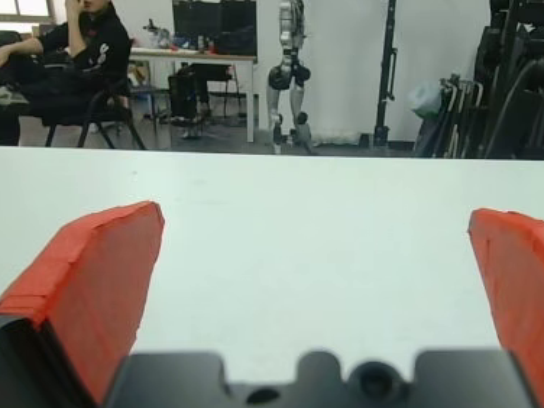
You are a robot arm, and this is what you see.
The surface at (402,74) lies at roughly 124.1 inches from the camera.
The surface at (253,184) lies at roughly 23.4 inches from the camera.
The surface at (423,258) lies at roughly 15.4 inches from the camera.
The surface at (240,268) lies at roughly 14.5 inches from the camera.
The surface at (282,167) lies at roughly 27.1 inches from the camera.
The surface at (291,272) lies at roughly 14.3 inches from the camera.
